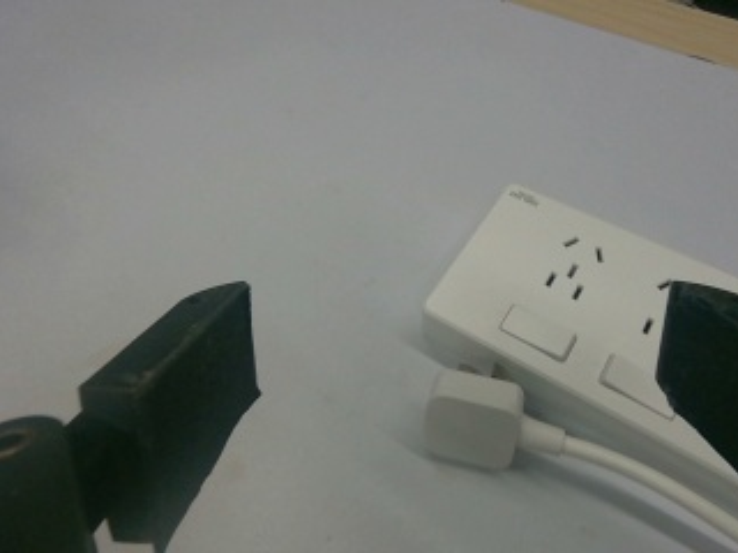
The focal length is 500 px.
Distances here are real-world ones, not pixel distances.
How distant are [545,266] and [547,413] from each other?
6.5 cm

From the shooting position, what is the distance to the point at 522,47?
0.343m

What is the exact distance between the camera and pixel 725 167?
26.7 centimetres

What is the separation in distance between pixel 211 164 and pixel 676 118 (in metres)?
0.288

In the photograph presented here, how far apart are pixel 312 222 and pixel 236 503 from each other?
146mm

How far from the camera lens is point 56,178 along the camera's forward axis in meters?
0.328

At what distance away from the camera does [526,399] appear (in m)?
0.209

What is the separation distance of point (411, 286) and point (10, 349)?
20.3 centimetres

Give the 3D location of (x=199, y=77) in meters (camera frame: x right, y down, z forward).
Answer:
(-0.120, -0.143, 0.367)

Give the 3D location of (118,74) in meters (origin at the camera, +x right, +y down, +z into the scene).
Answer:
(-0.182, -0.148, 0.380)

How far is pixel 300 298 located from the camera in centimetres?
25.8

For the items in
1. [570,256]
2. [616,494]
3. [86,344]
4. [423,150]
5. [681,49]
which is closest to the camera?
[616,494]

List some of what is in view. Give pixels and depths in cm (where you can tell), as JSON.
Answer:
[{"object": "smooth white cord", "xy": [616, 461]}, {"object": "plug", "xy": [476, 418], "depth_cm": 18.4}, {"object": "power strip", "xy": [566, 312], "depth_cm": 20.8}]

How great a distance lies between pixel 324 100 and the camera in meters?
0.338

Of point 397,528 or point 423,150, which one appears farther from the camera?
point 423,150

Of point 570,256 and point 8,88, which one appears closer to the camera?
point 570,256

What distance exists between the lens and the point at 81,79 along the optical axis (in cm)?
38.2

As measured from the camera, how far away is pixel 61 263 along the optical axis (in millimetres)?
290
